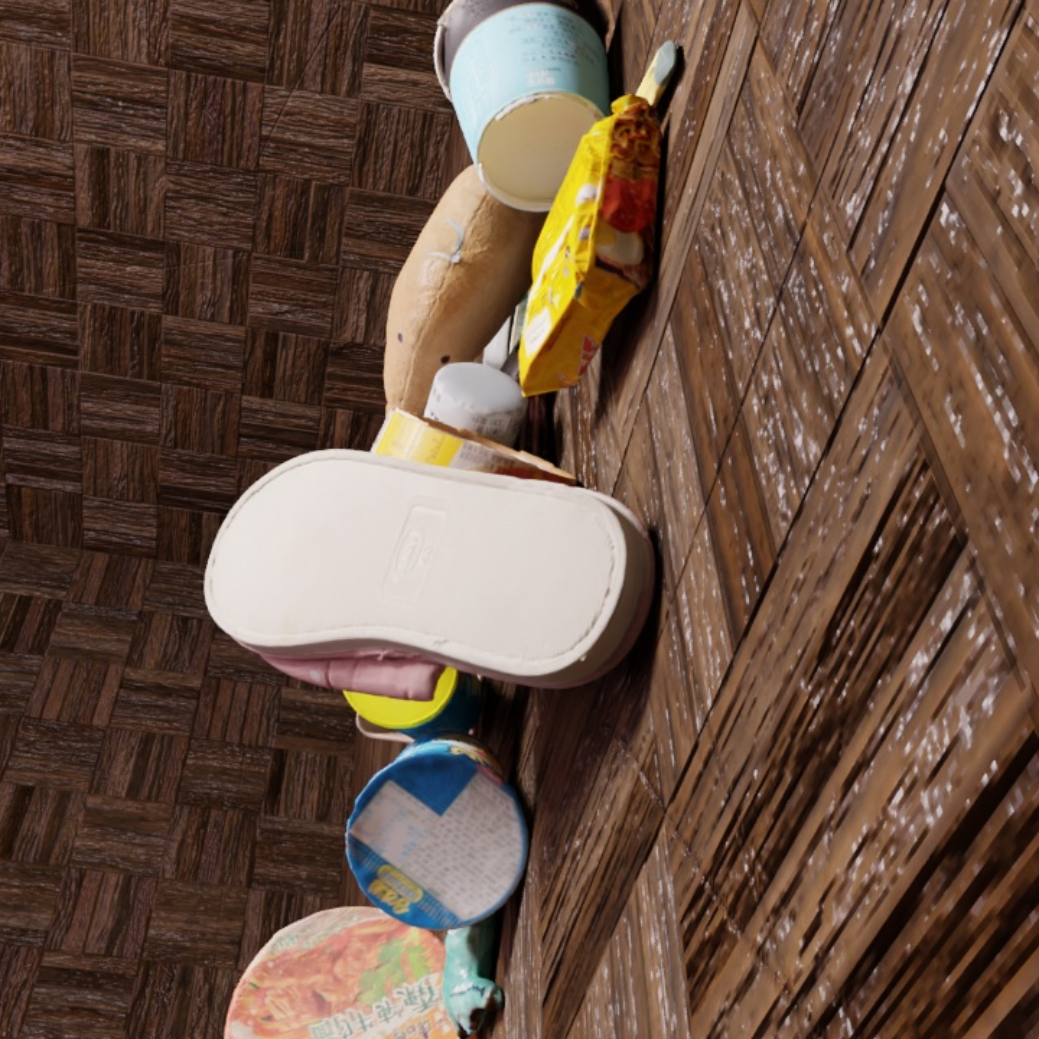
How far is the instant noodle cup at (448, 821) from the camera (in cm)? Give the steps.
Endpoints: (437, 737), (437, 930)
Real size ≈ 11.1 cm
Size in pixels = 930 - 737 = 193 px
Focal length ≈ 1320 px
Distance from the camera = focal length · real size / size in pixels = 1320 · 11.1 / 193 = 75.9 cm
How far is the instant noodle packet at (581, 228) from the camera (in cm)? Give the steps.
Endpoints: (617, 99), (573, 385)
Real size ≈ 14.2 cm
Size in pixels = √((617 - 573)² + (385 - 99)²) = 289 px
Distance from the camera = focal length · real size / size in pixels = 1320 · 14.2 / 289 = 64.9 cm
